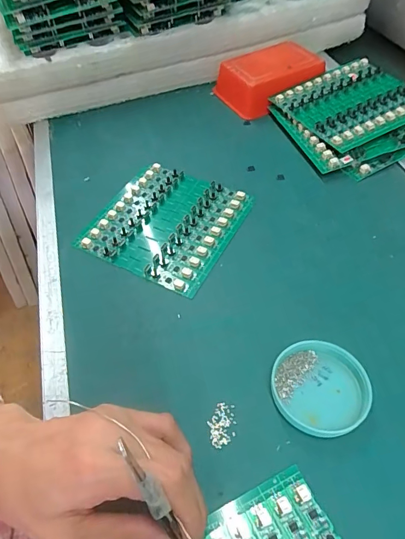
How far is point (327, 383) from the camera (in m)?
0.269
